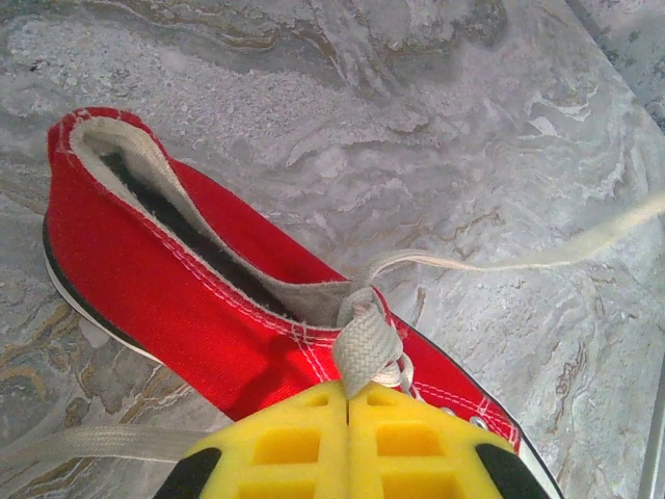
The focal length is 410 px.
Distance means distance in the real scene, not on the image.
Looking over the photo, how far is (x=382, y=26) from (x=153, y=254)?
25.5cm

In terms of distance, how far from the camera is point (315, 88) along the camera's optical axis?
0.783 ft

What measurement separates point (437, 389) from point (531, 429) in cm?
10.2

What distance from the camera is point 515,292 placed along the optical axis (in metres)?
0.27

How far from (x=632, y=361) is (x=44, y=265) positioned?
1.227 ft

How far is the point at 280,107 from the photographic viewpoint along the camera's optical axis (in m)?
0.22

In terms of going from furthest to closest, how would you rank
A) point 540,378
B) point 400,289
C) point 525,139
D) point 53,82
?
point 525,139
point 540,378
point 400,289
point 53,82

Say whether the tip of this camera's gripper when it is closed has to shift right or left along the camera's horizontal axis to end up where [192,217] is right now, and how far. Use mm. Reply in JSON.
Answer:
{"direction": "left", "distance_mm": 44}

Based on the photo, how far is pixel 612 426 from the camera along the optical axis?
0.885 feet

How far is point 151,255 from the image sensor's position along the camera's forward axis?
11.1cm

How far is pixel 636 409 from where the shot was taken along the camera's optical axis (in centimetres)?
28.9

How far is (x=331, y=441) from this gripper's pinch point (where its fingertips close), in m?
0.03

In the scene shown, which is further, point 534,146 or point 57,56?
point 534,146

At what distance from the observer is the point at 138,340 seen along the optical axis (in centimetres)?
12.5

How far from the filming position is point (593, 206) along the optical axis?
0.35 m

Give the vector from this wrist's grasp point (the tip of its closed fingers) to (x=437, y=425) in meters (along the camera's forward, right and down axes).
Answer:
(-0.023, 0.016, -0.005)

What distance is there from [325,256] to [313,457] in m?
0.14

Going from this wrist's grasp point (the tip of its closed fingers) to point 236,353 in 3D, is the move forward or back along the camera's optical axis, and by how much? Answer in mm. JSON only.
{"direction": "forward", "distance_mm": 28}

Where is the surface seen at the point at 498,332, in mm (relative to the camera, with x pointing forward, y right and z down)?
(247, 97, 50)

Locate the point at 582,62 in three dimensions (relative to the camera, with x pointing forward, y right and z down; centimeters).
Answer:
(44.5, 27.0, -20.7)

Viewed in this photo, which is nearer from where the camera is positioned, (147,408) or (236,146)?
(147,408)

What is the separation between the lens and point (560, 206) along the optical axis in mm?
327

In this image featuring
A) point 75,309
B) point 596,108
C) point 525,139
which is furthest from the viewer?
point 596,108

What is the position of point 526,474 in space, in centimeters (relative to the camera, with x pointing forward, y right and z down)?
(5.6, 2.6, 3.1)

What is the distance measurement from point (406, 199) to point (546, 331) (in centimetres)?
13.0

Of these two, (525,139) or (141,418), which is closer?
(141,418)

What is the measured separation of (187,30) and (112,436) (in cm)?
19.1
